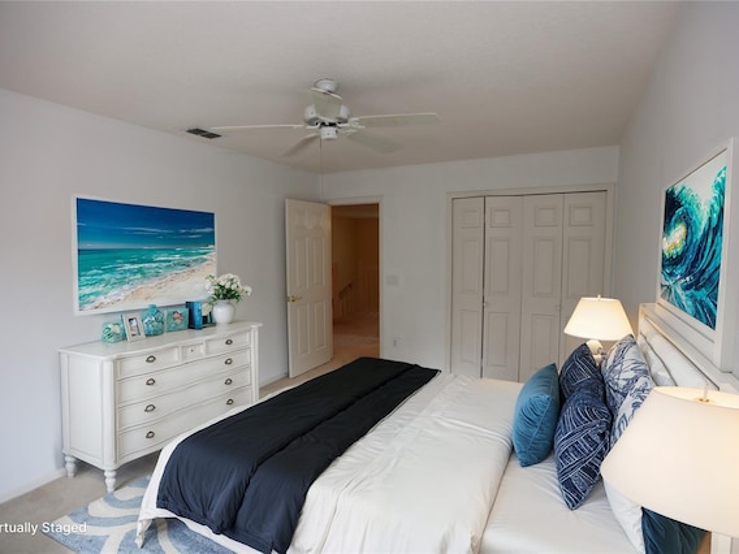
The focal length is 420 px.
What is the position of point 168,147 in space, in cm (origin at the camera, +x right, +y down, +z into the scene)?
(-165, -107, 349)

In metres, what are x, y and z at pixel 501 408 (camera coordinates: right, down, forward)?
(0.71, 0.71, 2.21)

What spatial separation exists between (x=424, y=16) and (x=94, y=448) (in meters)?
3.05

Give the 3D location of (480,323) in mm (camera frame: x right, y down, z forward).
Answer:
(1233, 511, 4561)

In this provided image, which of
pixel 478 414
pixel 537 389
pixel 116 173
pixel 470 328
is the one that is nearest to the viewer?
pixel 537 389

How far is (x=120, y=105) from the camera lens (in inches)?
111

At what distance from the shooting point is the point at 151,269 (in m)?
3.35

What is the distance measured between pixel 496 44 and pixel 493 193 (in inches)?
99.4

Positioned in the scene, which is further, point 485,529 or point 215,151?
point 215,151

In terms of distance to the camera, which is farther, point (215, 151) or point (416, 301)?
point (416, 301)

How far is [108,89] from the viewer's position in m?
2.54

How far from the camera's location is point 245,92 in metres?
2.56

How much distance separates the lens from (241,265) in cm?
421

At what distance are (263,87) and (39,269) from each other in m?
1.83

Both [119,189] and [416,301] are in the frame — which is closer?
[119,189]

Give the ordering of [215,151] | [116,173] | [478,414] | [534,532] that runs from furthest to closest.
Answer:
[215,151] → [116,173] → [478,414] → [534,532]

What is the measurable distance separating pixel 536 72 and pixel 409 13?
3.05 feet

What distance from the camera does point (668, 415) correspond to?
2.48ft

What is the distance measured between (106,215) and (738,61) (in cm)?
349

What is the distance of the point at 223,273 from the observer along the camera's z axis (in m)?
4.01

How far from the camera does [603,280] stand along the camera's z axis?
3973mm

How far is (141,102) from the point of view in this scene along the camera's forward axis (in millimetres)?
2753

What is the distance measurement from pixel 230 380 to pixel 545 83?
309 cm
